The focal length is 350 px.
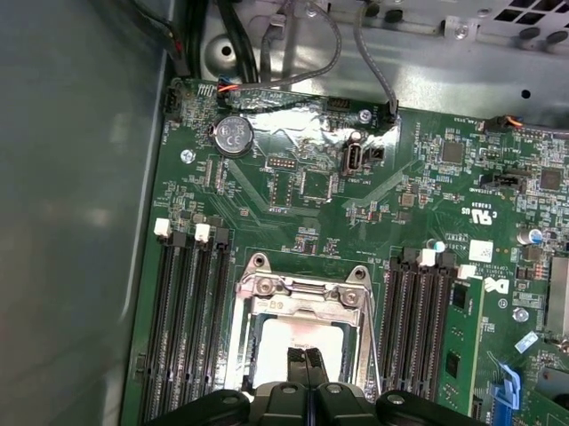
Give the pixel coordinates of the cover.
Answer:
(302, 287)

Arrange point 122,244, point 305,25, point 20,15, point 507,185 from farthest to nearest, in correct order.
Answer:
point 305,25
point 507,185
point 122,244
point 20,15

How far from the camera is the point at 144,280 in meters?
0.19

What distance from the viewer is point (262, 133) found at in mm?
195

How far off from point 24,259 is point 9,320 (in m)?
0.02

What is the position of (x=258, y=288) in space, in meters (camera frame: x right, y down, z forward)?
(-0.014, 0.038, 0.186)

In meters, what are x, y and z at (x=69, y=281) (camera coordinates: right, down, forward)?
(-0.080, 0.024, 0.129)

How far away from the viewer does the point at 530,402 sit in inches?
6.74

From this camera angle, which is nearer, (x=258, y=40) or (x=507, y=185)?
(x=507, y=185)

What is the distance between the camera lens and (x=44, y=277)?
0.375ft

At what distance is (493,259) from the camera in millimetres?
196

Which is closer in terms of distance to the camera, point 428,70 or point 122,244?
point 122,244

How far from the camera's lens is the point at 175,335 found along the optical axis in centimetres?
18.7

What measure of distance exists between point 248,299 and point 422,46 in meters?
0.18

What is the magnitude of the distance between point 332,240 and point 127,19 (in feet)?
0.46

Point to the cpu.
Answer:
(289, 341)

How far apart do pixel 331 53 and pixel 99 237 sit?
16.5cm

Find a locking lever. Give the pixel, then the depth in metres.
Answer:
(374, 347), 0.180 metres

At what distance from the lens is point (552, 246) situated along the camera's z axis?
197 millimetres

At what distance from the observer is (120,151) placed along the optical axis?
0.16 meters
